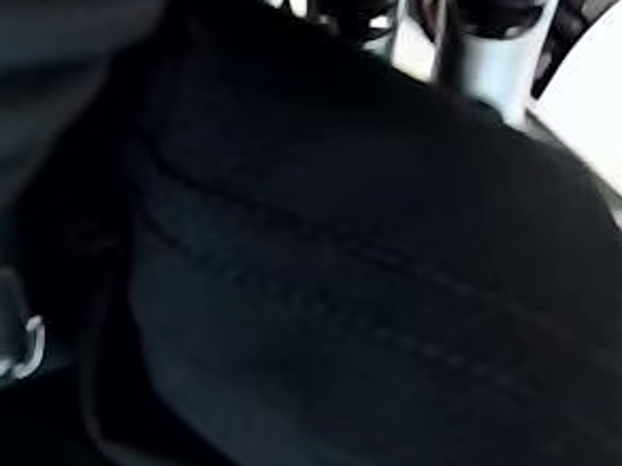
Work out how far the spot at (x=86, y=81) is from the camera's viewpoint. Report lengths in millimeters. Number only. 68
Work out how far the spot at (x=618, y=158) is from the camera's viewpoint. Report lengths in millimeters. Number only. 833
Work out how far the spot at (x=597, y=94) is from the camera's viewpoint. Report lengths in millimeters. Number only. 957
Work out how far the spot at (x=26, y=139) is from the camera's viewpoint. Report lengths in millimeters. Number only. 66
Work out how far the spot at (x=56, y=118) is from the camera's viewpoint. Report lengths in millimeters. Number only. 67
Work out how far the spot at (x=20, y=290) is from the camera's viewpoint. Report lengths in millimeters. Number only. 81
